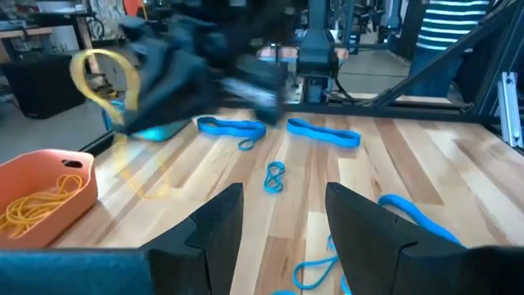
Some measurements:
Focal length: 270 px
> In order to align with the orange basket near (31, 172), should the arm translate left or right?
left
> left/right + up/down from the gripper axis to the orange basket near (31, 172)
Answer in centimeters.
31.4 to the left; 9.0 down
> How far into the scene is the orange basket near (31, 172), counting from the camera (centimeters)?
34.3
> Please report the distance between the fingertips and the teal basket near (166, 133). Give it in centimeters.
43.6
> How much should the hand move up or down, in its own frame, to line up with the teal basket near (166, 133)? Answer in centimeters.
8.7 down
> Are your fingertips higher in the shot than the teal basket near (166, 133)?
no
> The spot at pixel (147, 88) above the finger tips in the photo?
yes
